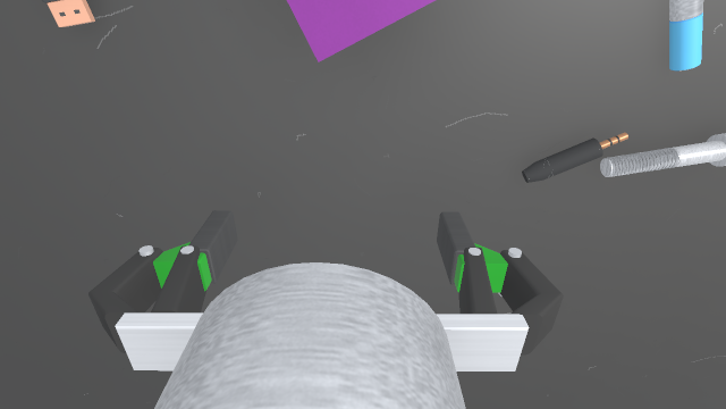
Input: Give me the range from the camera to the battery at (685, 33).
Output: ~15.2 centimeters
Input: What's the distance from my viewpoint to the plug at (568, 158)?
Output: ~17.8 centimeters
Input: At what distance from the camera does the bolt at (667, 158) appear?
Output: ~17.6 centimeters
